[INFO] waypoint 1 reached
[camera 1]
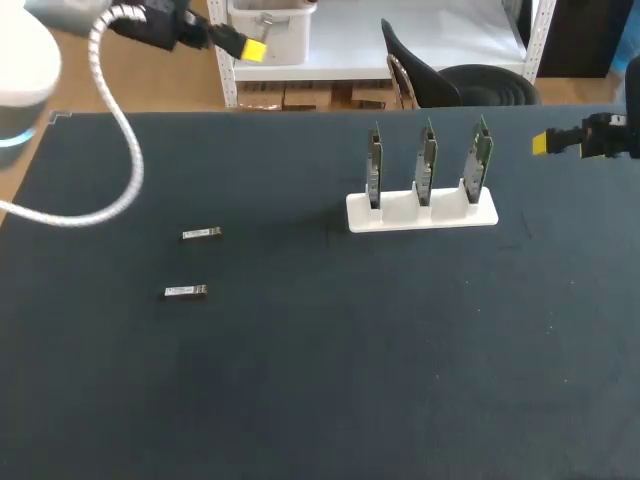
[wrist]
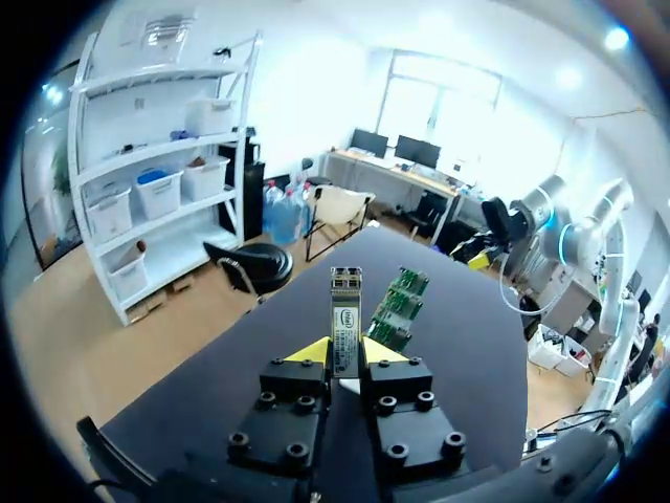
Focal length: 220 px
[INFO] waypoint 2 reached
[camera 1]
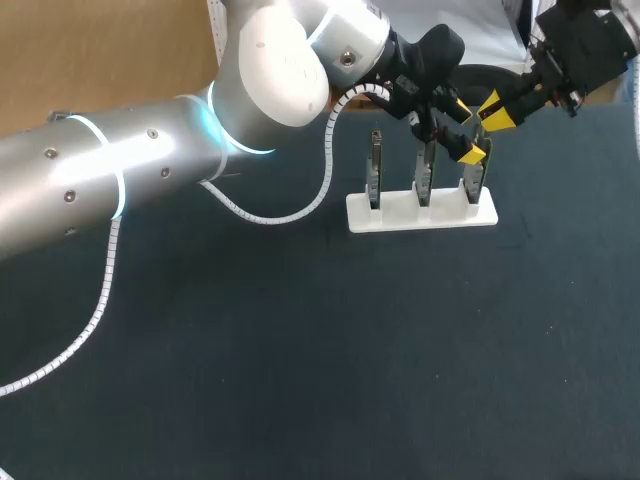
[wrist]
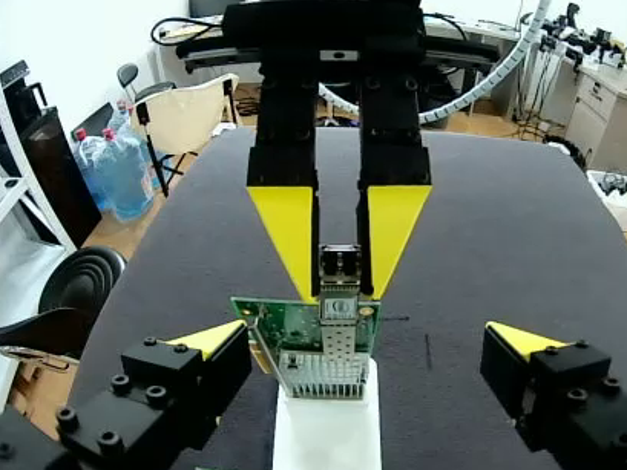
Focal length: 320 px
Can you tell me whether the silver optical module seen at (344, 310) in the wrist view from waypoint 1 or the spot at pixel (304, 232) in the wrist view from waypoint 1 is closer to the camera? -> The silver optical module seen at (344, 310) in the wrist view from waypoint 1
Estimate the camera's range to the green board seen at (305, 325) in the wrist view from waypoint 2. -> 15 centimetres
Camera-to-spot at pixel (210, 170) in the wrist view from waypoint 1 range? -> 112 centimetres
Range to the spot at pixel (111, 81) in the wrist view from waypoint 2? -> 184 centimetres
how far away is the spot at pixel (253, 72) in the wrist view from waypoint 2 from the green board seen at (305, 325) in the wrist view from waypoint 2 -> 312 centimetres
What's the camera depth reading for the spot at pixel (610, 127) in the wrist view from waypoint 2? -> 110 centimetres
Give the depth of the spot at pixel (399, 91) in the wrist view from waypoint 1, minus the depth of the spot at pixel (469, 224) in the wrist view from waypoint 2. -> 223 centimetres
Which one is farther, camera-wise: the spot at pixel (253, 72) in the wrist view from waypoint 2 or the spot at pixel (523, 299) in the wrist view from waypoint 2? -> The spot at pixel (253, 72) in the wrist view from waypoint 2
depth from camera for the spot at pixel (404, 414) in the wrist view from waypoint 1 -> 6 centimetres
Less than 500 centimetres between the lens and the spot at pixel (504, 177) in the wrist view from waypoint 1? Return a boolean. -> True
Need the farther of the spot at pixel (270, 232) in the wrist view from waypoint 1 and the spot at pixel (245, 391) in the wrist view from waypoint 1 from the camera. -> The spot at pixel (270, 232) in the wrist view from waypoint 1
